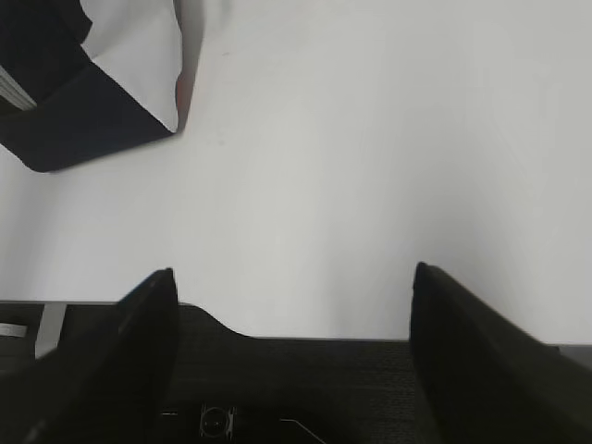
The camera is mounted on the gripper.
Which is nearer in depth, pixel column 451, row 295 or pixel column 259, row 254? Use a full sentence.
Comparing pixel column 451, row 295 and pixel column 259, row 254, the smaller distance from the camera belongs to pixel column 451, row 295.
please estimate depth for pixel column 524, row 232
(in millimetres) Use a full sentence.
From the lens, pixel column 524, row 232 is about 325 mm away.
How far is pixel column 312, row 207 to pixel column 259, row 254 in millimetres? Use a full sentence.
The distance of pixel column 312, row 207 from pixel column 259, row 254 is about 56 mm.
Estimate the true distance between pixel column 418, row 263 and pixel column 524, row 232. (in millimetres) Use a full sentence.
The segment joining pixel column 418, row 263 and pixel column 524, row 232 has a length of 76 mm.
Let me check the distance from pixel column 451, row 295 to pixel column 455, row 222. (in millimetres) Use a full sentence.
In the real scene, pixel column 451, row 295 and pixel column 455, row 222 are separated by 251 mm, point to point.
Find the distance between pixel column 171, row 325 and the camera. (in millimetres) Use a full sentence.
The distance between the lens and pixel column 171, row 325 is 113 mm.
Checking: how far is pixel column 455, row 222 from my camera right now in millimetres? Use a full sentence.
The estimated depth of pixel column 455, row 222 from the camera is 337 mm.
